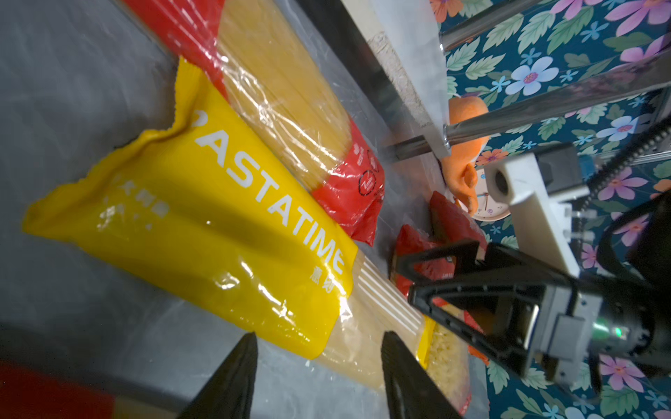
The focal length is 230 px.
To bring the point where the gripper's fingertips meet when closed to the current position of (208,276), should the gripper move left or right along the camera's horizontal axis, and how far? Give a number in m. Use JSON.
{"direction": "left", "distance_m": 0.051}

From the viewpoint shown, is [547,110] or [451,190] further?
[451,190]

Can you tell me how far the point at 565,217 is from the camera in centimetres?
16.2

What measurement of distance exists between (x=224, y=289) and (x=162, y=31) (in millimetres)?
117

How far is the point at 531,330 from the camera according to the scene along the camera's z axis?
0.145 metres

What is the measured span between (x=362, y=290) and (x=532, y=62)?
0.633m

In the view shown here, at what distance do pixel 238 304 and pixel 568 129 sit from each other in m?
0.887

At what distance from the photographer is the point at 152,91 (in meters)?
0.117

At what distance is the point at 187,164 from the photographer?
10.0 cm

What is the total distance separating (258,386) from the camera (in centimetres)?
6.7

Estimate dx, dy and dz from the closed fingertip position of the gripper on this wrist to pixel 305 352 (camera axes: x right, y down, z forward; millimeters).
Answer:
(-10, 32, 53)

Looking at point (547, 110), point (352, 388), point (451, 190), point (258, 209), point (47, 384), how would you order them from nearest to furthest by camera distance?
point (47, 384) → point (258, 209) → point (352, 388) → point (547, 110) → point (451, 190)

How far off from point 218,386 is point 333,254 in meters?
0.105

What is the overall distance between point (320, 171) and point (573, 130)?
81.6 centimetres

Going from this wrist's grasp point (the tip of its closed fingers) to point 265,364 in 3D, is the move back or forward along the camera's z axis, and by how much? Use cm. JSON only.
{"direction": "back", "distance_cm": 2.0}

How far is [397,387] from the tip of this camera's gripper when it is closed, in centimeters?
3.1

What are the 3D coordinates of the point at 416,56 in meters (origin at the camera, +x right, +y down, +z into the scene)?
(0.097, -0.150, 0.239)

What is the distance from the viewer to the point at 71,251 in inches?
3.46

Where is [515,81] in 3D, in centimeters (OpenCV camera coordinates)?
(44.6, -28.2, 53.6)

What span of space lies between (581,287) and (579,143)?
30.70 inches

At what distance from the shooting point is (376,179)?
0.678 ft

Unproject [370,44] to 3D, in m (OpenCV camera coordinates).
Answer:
(0.040, -0.128, 0.190)

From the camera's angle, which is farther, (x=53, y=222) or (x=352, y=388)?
(x=352, y=388)

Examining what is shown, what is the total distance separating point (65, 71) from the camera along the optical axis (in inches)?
3.66

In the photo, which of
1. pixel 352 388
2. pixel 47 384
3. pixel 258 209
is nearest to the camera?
pixel 47 384

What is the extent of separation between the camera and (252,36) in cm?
12.8

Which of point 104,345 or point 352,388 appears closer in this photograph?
point 104,345
